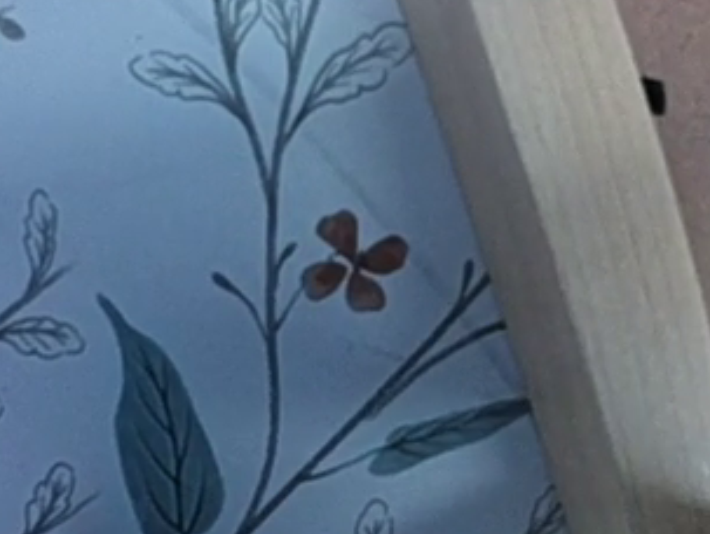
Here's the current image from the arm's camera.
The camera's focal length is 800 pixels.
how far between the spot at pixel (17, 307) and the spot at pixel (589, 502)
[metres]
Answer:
0.082 m.
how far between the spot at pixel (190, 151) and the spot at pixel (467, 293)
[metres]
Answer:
0.043 m.
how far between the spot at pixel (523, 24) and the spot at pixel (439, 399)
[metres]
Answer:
0.053 m.
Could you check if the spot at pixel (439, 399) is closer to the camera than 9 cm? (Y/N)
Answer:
N.
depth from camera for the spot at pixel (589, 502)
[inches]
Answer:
4.2 in.
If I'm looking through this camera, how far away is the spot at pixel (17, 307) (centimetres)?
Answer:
10.1 cm.
